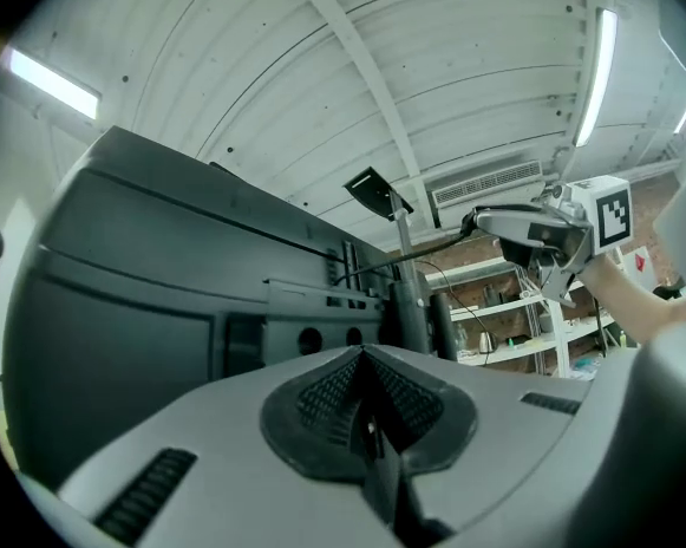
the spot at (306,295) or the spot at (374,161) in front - the spot at (306,295)
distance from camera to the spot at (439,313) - 43 cm
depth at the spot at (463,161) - 134 cm
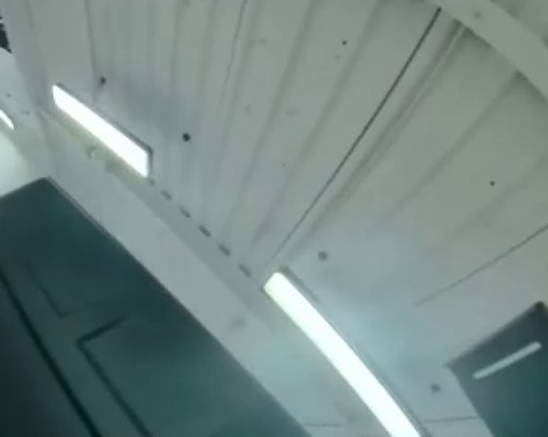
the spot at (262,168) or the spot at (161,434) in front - the spot at (161,434)
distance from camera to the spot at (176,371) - 19 cm
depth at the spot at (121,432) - 14 cm
